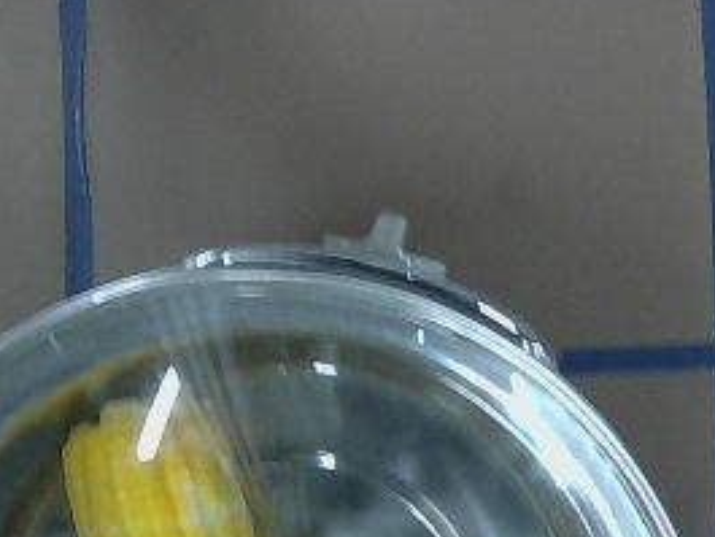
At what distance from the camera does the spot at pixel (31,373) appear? Somewhere near 342 mm.
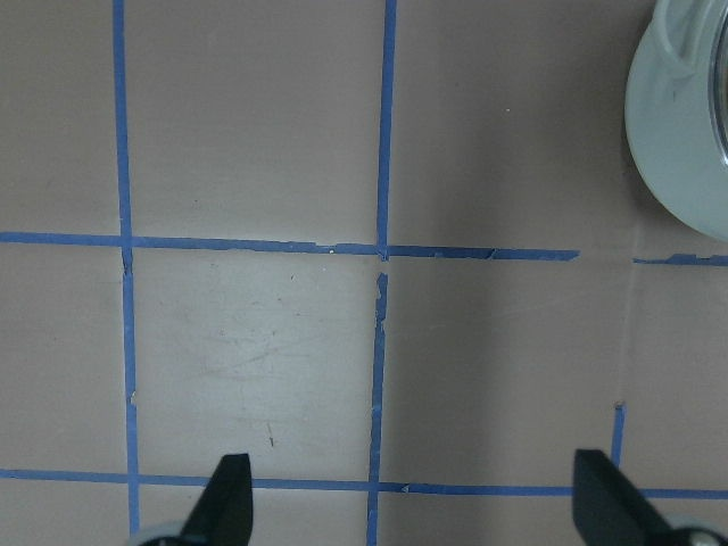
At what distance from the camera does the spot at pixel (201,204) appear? Somewhere near 485 mm.
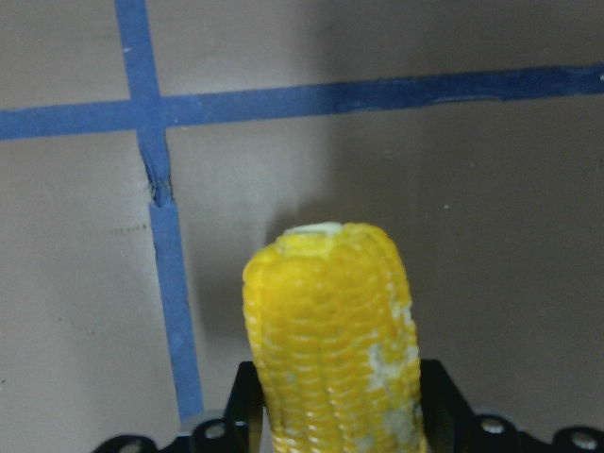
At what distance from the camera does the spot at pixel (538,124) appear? Somewhere near 151 mm.
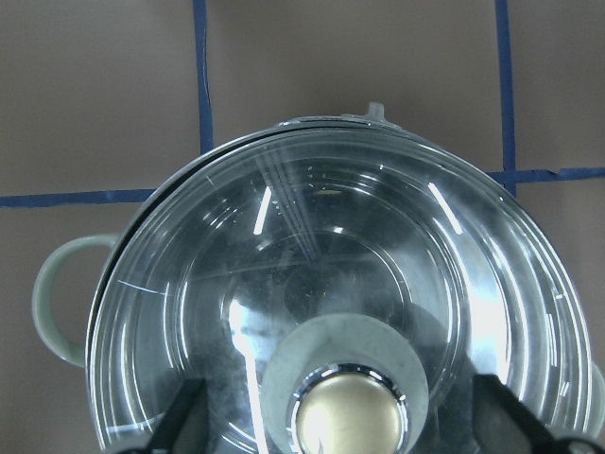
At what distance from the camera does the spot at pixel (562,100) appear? Somewhere near 352 mm.
